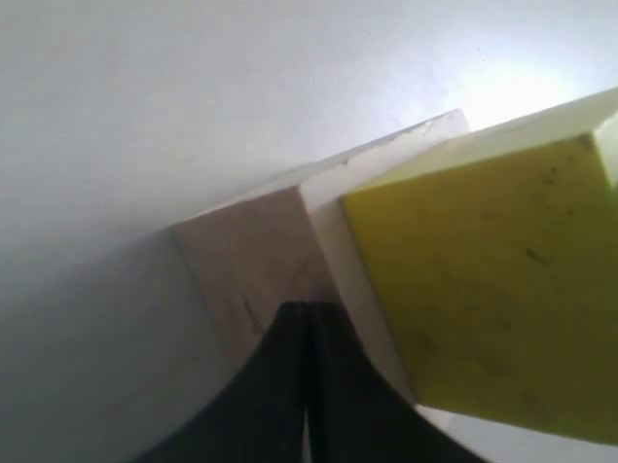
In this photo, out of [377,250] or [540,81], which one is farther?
[540,81]

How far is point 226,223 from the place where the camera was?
14.1 cm

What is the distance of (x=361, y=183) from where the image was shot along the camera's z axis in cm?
12.1

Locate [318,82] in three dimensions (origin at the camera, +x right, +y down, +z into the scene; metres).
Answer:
(0.005, -0.072, 0.229)

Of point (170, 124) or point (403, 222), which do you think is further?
point (170, 124)

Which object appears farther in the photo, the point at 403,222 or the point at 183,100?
the point at 183,100

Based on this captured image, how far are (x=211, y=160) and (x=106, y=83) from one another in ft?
0.151

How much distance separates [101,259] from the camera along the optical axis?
162mm

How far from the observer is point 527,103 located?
1.148ft

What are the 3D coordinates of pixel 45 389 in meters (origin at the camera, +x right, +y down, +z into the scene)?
(-0.080, 0.048, 0.148)

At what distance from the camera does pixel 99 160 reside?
6.45 inches

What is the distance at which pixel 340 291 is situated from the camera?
11.1 centimetres

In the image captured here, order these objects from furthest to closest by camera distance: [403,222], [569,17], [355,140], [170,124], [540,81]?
[569,17], [540,81], [355,140], [170,124], [403,222]

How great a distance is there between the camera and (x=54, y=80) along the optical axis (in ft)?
0.517

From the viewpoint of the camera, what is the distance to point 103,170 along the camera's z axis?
16.4cm

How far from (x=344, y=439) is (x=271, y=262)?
69 mm

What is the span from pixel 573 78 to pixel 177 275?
0.381 m

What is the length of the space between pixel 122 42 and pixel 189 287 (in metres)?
0.093

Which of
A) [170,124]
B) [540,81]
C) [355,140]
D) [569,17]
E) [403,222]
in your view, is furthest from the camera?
[569,17]

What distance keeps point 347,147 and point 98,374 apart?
0.481 feet

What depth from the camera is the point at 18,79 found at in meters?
0.151

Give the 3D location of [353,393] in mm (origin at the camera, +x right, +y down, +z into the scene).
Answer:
(7, 26, 79)

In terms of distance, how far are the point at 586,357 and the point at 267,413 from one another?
0.193ft
